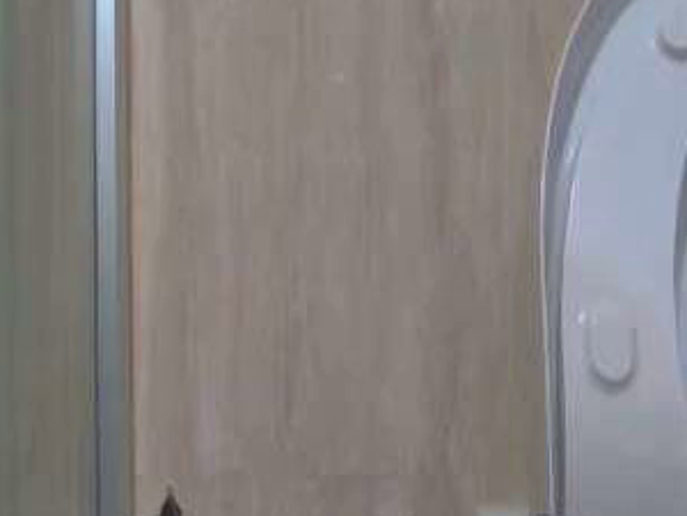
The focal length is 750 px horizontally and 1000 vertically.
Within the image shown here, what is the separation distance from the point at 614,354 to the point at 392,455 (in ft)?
1.228

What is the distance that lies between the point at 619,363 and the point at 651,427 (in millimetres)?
36

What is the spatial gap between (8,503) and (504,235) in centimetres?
55.2

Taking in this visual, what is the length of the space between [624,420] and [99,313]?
555 millimetres

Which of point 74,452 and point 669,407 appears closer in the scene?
point 669,407

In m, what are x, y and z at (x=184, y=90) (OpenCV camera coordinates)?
(-0.188, -0.146, 0.873)

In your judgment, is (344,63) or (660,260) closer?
(660,260)

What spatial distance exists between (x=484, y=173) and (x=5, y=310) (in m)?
0.512

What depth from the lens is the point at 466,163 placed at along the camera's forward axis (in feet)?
2.806

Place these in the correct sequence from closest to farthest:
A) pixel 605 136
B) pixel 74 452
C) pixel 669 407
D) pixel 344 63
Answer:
pixel 669 407 < pixel 605 136 < pixel 74 452 < pixel 344 63

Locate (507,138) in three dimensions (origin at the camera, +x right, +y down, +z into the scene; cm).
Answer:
(18.5, -10.1, 85.7)

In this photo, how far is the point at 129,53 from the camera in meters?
0.873

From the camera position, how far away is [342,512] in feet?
2.647

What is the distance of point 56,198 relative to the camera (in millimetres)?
749

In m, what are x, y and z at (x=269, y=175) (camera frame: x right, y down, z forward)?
(-0.088, -0.070, 0.860)

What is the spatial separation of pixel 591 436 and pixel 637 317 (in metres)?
0.076

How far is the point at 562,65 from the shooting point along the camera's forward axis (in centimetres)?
58.1

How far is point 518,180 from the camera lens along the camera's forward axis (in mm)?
851

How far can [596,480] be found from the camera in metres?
0.459

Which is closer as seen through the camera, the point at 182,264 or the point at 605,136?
the point at 605,136

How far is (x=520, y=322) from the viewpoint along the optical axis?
2.724ft

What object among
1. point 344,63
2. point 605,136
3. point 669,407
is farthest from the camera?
point 344,63

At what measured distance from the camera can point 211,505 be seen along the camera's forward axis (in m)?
0.812
